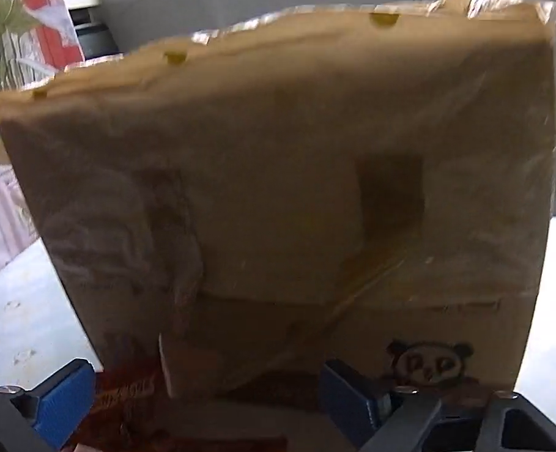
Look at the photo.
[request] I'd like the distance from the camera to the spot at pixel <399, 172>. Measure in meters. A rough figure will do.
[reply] 0.18
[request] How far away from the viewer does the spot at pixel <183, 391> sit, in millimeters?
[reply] 217
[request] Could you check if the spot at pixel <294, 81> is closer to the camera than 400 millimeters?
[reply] yes
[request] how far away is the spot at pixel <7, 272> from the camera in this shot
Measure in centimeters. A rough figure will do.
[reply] 54
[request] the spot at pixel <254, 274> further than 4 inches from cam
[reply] yes
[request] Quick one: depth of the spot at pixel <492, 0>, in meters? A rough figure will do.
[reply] 0.15
